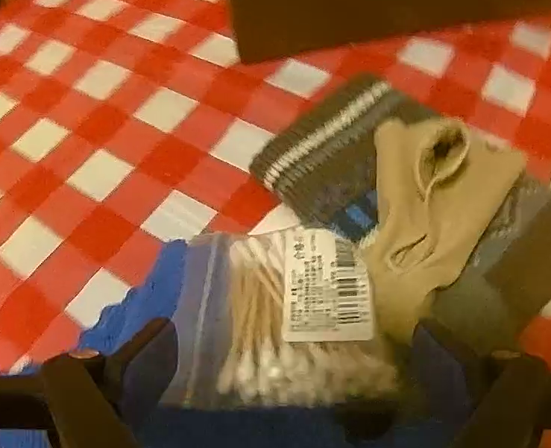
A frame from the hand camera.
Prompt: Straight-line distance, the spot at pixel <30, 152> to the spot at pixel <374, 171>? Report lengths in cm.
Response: around 19.2 cm

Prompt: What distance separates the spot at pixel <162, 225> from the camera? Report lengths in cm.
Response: around 26.2 cm

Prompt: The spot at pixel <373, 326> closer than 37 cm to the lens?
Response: yep

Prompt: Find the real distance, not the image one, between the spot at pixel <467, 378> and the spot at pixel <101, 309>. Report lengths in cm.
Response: around 17.5 cm

